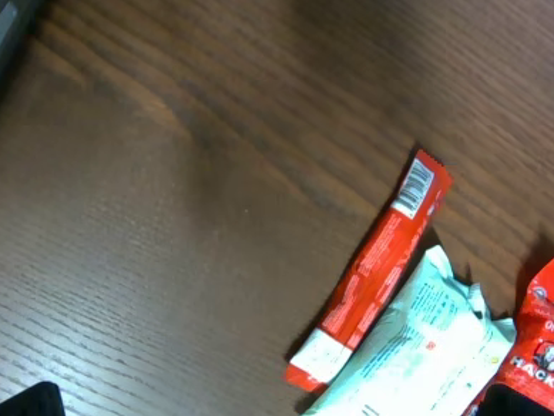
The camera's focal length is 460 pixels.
[request] Tell me if the red snack pouch at (366, 287) would slide into a 0.05 m opening without touching the sides. (Y/N)
[reply] Y
[request] Please, the length of the red snack pouch at (366, 287)? In metres, please.
[reply] 0.154 m
[request] i need the depth for the red snack pouch at (366, 287)
In metres, please.
[reply] 0.268 m
